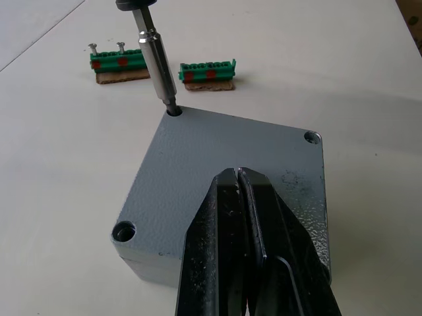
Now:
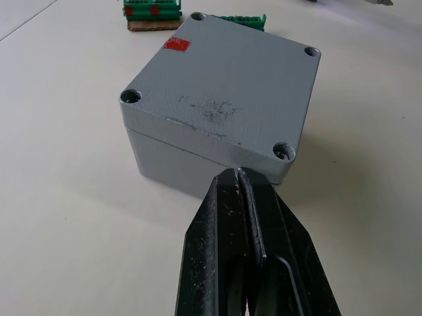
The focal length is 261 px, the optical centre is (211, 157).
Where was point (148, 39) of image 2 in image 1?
[119, 91]
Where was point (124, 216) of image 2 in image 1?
[103, 301]
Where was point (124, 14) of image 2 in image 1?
[91, 68]
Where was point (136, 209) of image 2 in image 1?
[116, 291]
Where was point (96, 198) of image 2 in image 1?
[72, 284]
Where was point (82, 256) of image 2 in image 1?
out of view
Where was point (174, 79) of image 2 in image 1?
[144, 166]
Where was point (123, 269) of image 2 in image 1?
out of view
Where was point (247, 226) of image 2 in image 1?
on the gripper
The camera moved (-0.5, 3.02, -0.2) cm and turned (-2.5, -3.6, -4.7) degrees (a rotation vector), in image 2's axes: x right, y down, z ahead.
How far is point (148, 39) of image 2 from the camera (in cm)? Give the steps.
In image 1: (119, 91)
Lens distortion: small
Without the rotation = (119, 91) rotated by (2.5, 3.6, 4.7) degrees = (142, 74)
Disparity in y = 74 - 39 = 35 px
Pixels from centre = 74 - 157 = -83 px
Depth = (focal length * move down - pixels from centre * move ahead) / disparity = (261 * 3.02 - (-83) * (-0.2)) / 35 = (788.22 - 16.6) / 35 = 771.62 / 35 = 22.0 cm
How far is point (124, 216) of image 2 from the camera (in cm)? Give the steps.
In image 1: (103, 301)
Lens distortion: small
Without the rotation = (103, 301) rotated by (2.5, 3.6, 4.7) degrees = (113, 275)
Disparity in y = 275 - 216 = 59 px
Pixels from centre = 275 - 157 = 118 px
Depth = (focal length * move down - pixels from centre * move ahead) / disparity = (261 * 3.02 - 118 * (-0.2)) / 59 = (788.22 - (-23.6)) / 59 = 811.82 / 59 = 13.8 cm
